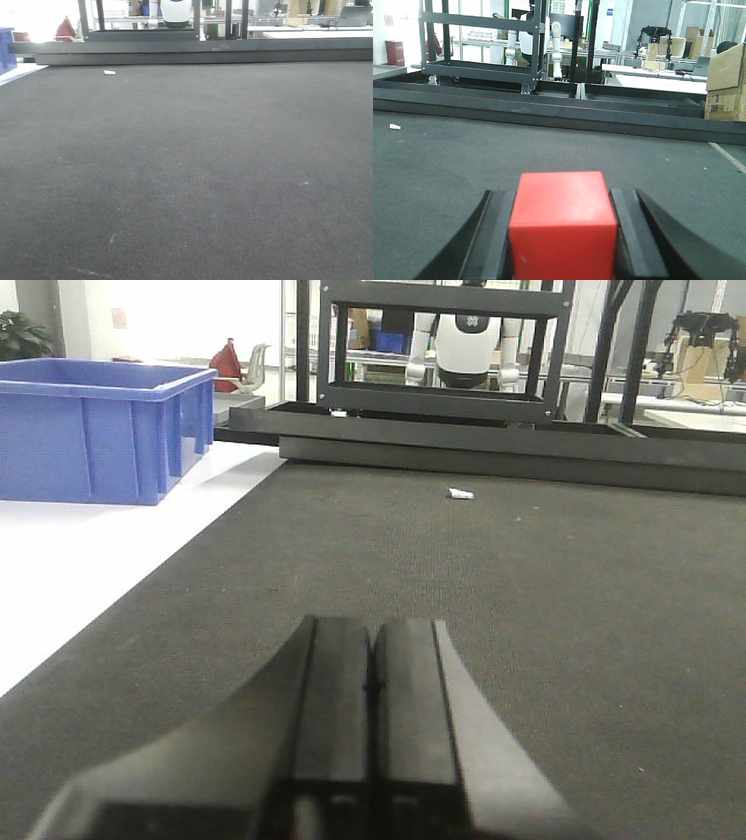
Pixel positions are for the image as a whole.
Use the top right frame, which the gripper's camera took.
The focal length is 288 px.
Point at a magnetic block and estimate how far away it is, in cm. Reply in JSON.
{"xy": [563, 230], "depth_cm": 8.8}
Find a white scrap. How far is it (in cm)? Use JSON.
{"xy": [394, 126], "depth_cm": 87.9}
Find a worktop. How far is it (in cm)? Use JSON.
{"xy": [664, 157], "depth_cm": 82.5}
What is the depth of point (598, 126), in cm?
97.7
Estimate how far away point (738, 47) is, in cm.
94.2
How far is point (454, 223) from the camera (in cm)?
50.2
